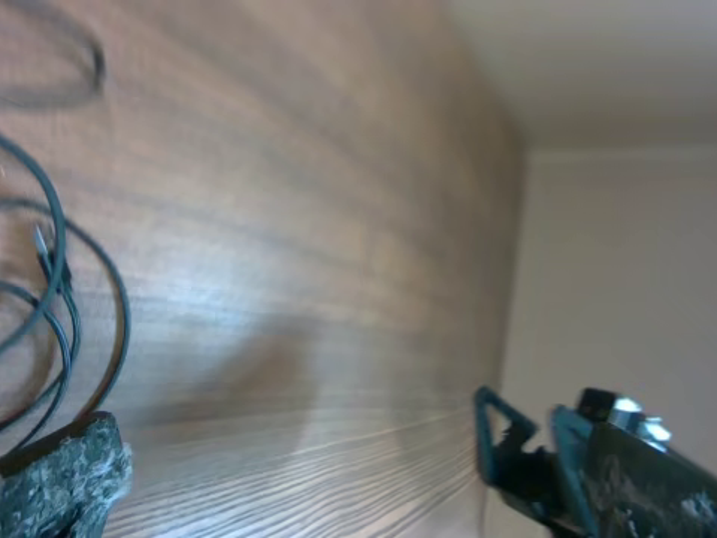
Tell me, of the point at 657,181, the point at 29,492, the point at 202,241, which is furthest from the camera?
the point at 657,181

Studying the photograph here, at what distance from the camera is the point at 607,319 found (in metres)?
0.897

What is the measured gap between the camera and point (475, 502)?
878 millimetres

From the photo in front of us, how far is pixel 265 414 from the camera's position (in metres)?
0.380

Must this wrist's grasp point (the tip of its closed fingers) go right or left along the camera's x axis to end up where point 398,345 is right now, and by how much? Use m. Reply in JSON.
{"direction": "right", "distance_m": 0.047}

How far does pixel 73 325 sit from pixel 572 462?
0.319m

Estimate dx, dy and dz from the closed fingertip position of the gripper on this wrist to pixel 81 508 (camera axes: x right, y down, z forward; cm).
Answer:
(-4.7, 0.8, -1.2)

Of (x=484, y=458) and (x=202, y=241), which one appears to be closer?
(x=202, y=241)

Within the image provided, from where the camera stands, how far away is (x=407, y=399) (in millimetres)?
596

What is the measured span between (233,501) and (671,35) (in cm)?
72.0

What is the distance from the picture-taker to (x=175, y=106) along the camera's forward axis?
11.52 inches

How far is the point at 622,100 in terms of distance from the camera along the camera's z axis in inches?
30.68

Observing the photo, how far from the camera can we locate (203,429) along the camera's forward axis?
0.329m

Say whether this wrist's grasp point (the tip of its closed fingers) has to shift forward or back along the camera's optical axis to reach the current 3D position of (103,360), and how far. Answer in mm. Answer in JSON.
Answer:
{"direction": "forward", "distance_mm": 171}

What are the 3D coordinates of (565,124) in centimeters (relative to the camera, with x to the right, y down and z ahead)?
(38.0, -26.5, 88.5)

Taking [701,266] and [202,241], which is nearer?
[202,241]

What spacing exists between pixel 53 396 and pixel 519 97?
79.0 centimetres

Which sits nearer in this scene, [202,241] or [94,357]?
[94,357]

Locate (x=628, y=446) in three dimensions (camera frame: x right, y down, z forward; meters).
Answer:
(0.046, 0.030, 0.082)

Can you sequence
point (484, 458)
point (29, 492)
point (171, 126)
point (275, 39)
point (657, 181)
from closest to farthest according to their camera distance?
point (29, 492) → point (171, 126) → point (275, 39) → point (484, 458) → point (657, 181)

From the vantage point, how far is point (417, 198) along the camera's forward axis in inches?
22.79

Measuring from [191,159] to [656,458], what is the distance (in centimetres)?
29.3

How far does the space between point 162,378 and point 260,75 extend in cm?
22.0

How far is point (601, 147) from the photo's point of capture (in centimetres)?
94.7

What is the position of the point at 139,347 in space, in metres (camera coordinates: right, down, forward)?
(-0.128, 0.046, 0.284)

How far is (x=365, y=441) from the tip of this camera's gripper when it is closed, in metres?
0.448

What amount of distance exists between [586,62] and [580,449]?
577 millimetres
